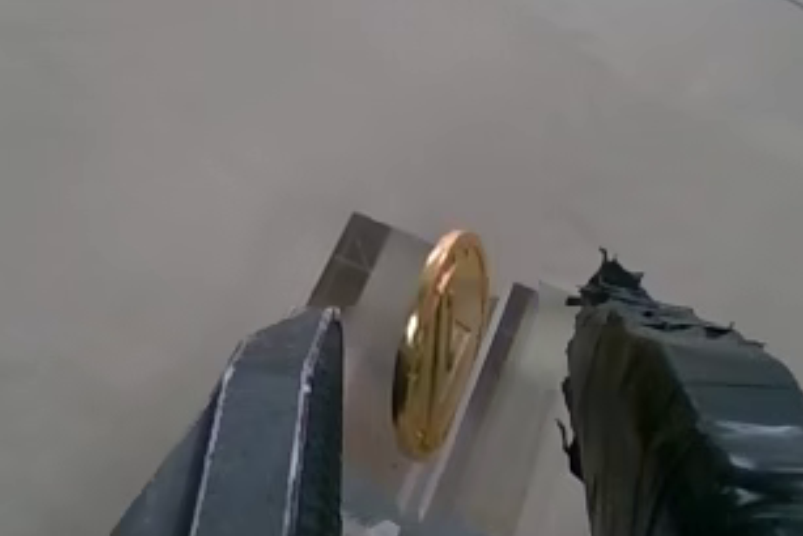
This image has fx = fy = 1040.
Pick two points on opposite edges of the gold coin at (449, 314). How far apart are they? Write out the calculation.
True size ≈ 2.9 cm
Endpoints: (410, 456), (472, 234)
Apparent size = √((472 − 410)² + (456 − 234)²) = 230 px
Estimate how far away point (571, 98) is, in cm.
15.5
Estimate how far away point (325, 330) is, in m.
0.091
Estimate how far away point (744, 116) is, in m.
0.159
